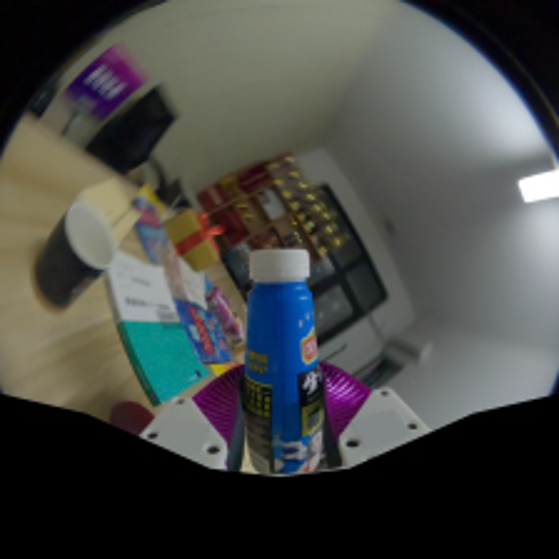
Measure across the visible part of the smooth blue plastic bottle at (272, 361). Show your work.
Actual span ≈ 3.8 cm
Endpoints: (244, 362), (317, 360)
Apparent span = sqrt((317 - 244)^2 + (362 - 360)^2) = 73 px
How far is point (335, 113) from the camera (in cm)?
230.3
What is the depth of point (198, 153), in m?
2.00
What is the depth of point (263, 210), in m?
3.14
